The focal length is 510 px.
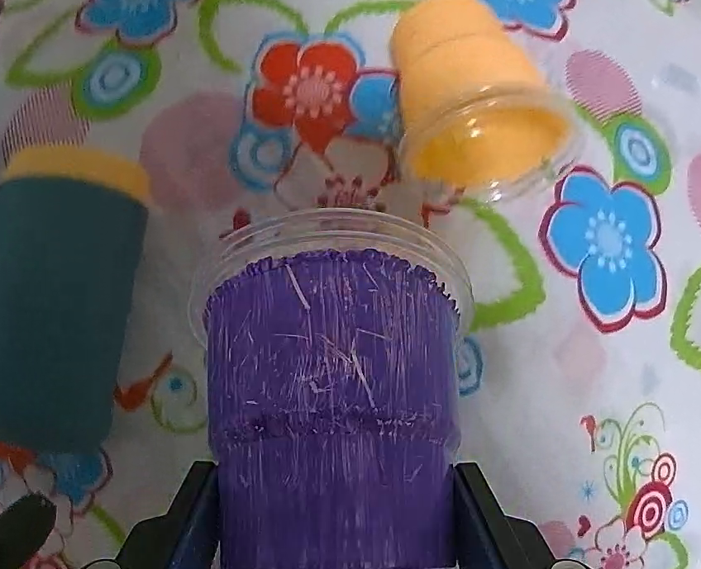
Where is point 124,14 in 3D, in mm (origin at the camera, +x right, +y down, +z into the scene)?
(-123, -156, 237)

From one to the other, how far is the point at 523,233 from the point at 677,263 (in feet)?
0.317

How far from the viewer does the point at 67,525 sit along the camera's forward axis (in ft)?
0.579

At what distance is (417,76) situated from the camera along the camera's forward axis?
185 millimetres

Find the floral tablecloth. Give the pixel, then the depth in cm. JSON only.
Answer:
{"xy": [612, 409], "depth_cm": 21.2}

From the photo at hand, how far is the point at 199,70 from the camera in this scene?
0.758 ft

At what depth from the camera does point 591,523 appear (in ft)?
0.651

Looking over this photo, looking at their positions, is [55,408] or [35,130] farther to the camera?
[35,130]

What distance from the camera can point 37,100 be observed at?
8.69 inches

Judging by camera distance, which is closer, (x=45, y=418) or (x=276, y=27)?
(x=45, y=418)

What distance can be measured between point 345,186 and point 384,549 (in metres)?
0.166

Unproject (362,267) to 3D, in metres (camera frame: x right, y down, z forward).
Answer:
(0.002, -0.003, 0.105)

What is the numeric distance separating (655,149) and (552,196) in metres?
0.088

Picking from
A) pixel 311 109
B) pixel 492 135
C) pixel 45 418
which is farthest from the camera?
pixel 311 109

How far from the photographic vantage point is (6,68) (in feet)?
0.738

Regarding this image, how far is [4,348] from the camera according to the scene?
0.474ft

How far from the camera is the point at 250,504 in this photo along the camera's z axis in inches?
3.56

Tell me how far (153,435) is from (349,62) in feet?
0.647

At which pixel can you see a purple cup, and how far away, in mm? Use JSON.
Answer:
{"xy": [331, 425], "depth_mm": 92}
